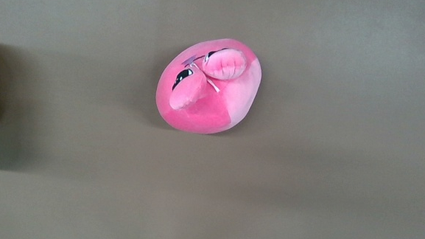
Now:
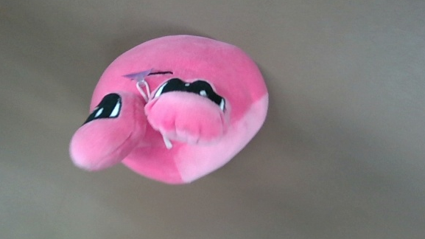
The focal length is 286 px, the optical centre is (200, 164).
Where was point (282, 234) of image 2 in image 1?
[305, 163]
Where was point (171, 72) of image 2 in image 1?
[205, 54]
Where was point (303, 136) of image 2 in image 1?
[289, 84]
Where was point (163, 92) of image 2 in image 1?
[209, 56]
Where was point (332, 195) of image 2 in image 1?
[326, 118]
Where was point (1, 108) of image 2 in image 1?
[88, 140]
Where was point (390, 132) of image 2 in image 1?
[342, 61]
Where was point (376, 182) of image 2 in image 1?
[351, 98]
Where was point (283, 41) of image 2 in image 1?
[254, 30]
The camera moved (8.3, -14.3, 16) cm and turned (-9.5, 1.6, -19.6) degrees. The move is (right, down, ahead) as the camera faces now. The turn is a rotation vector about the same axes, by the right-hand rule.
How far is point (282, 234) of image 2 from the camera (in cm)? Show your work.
Same point in image 1: (305, 163)
Lens distortion: small
Corrected for the turn = (305, 163) rotated by (9.5, -1.6, 19.6) degrees = (299, 150)
Shift in y = 150 - 234 = -84 px
Pixels from centre = 150 - 164 = -14 px
Depth = (focal length · move down - pixels from centre · move ahead) / shift = (286 · (-14.3) - (-14) · 16) / (-84) = (-4089.8 - (-224)) / (-84) = -3865.8 / (-84) = 46.0 cm
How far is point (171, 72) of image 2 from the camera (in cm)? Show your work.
Same point in image 1: (205, 54)
Lens distortion: small
Corrected for the turn = (205, 54) rotated by (9.5, -1.6, 19.6) degrees = (245, 4)
Shift in x = 245 - 171 = 74 px
Pixels from centre = 245 - 200 = 45 px
Depth = (focal length · move right - pixels from centre · move ahead) / shift = (286 · 8.3 - 45 · 16) / 74 = (2373.8 - 720) / 74 = 1653.8 / 74 = 22.3 cm
